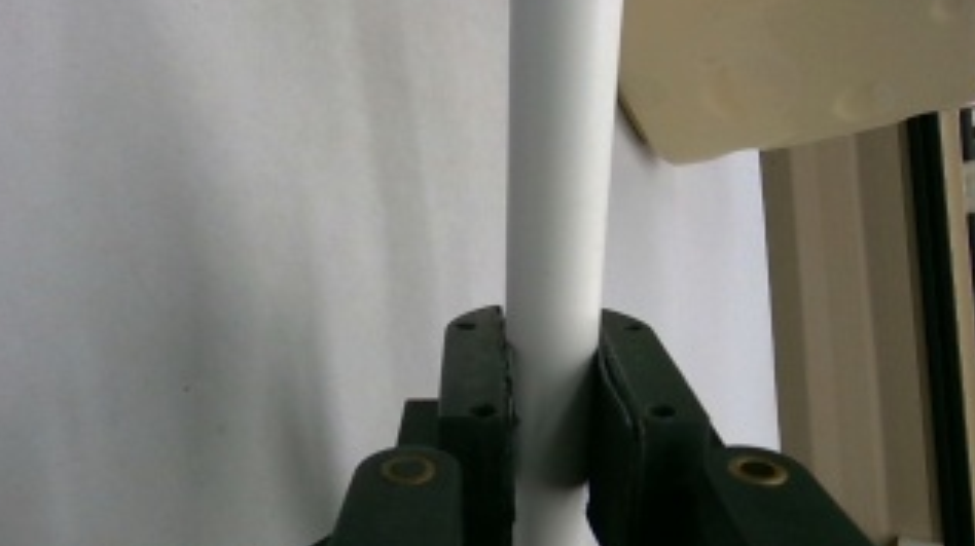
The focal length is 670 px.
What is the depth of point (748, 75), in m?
0.21
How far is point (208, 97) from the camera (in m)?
0.11
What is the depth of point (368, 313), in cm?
13.7
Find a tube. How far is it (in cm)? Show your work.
Pixel: (560, 229)
Endpoints: (508, 320), (601, 321)
Span in the image = √((601 − 508)² + (321 − 320)²) = 93 px
Physical span ≈ 1.2 cm
Distance from the camera = focal length × physical span ÷ span in the image = 670 × 1.2 ÷ 93 = 8.6 cm
